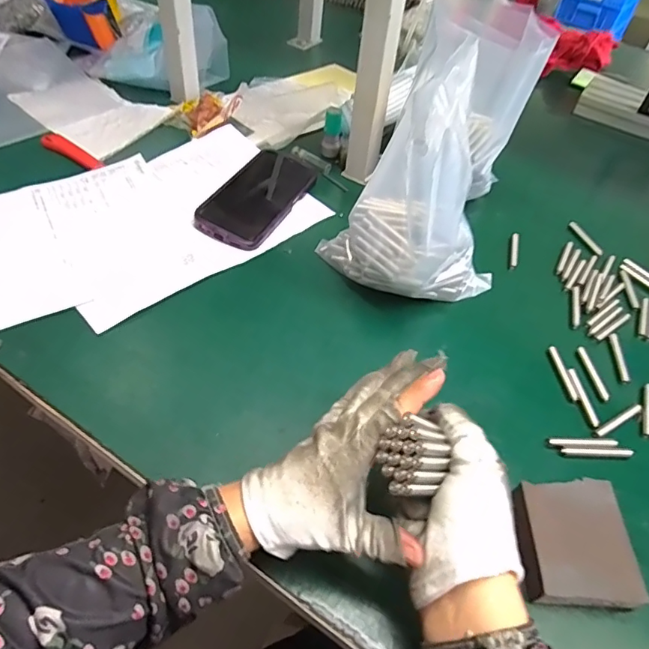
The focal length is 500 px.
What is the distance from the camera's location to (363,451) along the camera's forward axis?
0.981 feet

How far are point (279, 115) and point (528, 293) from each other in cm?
45.3

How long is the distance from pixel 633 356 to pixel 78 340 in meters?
0.52

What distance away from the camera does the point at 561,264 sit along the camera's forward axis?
0.57 metres

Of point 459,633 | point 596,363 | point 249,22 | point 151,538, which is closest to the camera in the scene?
point 459,633

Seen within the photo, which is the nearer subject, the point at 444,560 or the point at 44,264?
the point at 444,560

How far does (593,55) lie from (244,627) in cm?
112.1

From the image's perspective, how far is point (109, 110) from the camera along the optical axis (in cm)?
71.9

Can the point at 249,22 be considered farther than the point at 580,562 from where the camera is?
Yes

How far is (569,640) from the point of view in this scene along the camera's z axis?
1.066ft

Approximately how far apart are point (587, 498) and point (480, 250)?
0.30 metres

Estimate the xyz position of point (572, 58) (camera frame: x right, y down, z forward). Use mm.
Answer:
(457, -491, 925)

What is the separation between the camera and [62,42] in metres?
0.88

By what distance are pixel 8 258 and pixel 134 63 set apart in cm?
37.2

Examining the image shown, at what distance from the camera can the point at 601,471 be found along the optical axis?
402mm

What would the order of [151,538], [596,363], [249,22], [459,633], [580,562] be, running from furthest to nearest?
[249,22] > [596,363] > [580,562] > [151,538] > [459,633]

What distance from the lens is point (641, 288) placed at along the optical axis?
21.69 inches

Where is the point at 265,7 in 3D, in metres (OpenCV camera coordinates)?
(-0.142, -0.768, 1.221)

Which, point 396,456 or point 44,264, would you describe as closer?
point 396,456

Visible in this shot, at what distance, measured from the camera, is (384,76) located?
54.7 cm

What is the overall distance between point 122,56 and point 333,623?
76.9cm

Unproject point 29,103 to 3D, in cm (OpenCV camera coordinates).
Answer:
(-42.1, -31.6, 72.1)

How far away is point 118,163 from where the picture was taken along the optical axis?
2.016ft
